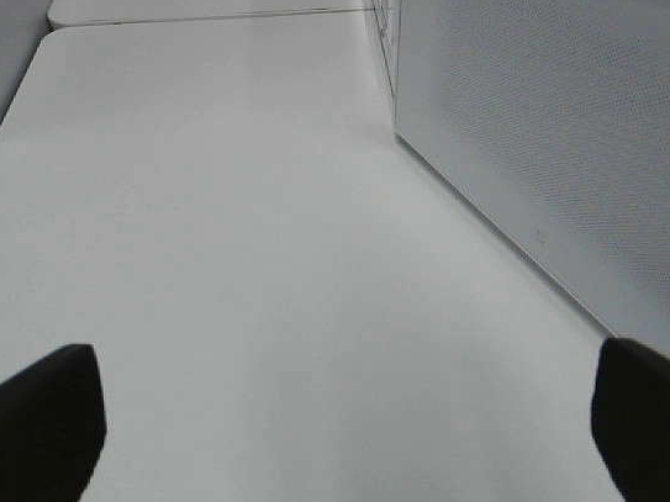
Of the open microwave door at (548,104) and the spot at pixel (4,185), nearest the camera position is the open microwave door at (548,104).
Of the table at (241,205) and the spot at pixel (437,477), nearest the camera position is the spot at pixel (437,477).
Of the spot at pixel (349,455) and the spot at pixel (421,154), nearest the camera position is the spot at pixel (349,455).
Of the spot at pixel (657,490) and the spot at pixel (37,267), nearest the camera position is the spot at pixel (657,490).
